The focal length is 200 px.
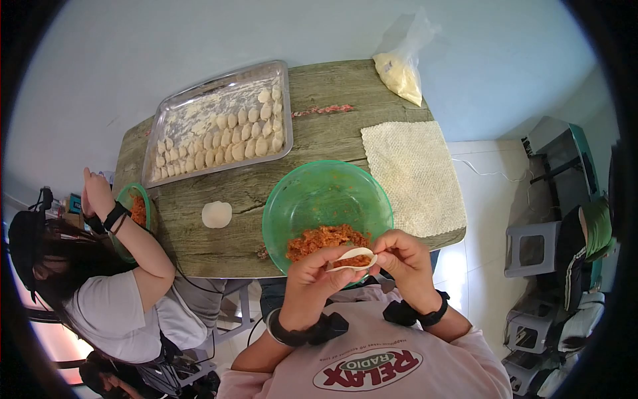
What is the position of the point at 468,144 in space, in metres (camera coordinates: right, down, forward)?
(1.189, -0.366, 1.225)

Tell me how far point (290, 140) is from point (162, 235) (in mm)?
449

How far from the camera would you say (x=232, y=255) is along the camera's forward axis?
17.11 inches

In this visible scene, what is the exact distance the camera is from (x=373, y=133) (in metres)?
0.47

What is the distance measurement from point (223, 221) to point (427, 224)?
0.47 metres

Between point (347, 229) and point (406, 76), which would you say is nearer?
point (347, 229)

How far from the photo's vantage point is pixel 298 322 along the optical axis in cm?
21.3

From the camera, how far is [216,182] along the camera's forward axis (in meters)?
0.48

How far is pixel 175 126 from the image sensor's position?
54.8 centimetres

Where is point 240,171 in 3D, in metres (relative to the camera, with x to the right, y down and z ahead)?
(-0.185, -0.049, 0.483)

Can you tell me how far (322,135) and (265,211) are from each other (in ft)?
0.78

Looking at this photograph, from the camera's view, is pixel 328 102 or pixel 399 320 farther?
pixel 328 102

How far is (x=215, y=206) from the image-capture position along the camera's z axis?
0.46m

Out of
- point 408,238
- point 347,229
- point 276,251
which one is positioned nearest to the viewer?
point 408,238

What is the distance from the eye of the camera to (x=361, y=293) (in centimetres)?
41.9

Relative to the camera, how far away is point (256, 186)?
46.9cm

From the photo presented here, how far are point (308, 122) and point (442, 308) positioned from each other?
49.0 centimetres

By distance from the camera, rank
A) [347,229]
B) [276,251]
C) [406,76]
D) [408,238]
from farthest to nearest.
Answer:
[406,76]
[347,229]
[276,251]
[408,238]

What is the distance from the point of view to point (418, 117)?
47.8 centimetres

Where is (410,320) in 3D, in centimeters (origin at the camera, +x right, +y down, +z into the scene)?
(15.2, 20.4, 25.0)

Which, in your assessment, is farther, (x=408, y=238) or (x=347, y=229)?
(x=347, y=229)

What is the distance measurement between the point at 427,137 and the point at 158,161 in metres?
0.78

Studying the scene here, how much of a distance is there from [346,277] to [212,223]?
37.0 centimetres
